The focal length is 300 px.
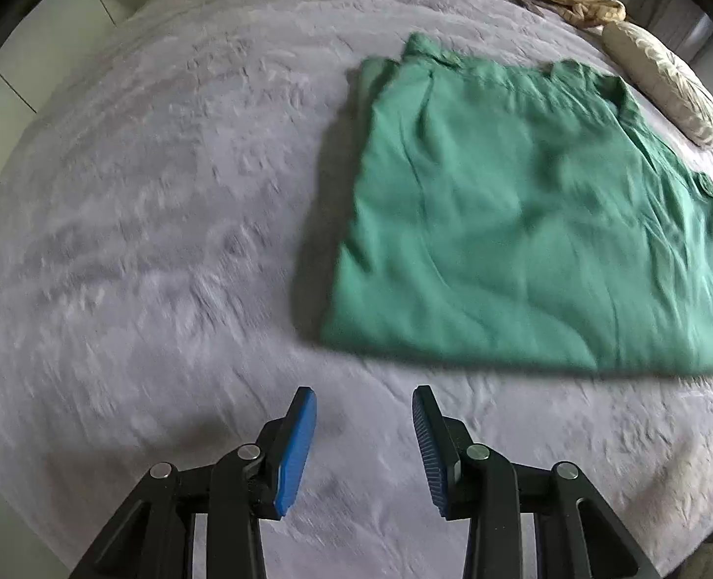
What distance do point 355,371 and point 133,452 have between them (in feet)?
0.642

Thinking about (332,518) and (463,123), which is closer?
(332,518)

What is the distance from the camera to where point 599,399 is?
196 millimetres

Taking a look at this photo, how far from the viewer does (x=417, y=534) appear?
0.553 feet

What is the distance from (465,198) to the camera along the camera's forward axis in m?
0.213

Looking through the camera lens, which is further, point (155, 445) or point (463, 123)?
point (463, 123)

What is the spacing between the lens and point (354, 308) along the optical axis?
0.196 meters

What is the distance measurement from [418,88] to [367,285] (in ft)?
0.677

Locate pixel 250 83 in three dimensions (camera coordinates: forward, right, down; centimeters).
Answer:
(24.7, -10.9, -21.4)

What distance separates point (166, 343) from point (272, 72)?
281 mm

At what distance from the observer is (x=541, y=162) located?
0.756 feet

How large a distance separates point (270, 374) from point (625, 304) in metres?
0.295

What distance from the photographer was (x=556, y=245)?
0.664 ft

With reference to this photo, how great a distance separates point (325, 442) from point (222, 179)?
0.213 meters

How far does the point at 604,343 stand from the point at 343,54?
1.271 ft

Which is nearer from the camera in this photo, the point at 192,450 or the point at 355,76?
the point at 192,450

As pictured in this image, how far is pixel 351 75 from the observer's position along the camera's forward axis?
260 millimetres

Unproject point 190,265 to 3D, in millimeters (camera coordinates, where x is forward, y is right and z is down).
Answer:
(199, -121, -19)

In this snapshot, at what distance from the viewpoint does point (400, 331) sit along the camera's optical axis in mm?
193

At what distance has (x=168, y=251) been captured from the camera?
20.1 centimetres

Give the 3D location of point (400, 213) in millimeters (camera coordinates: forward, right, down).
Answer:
(212, 31, -55)
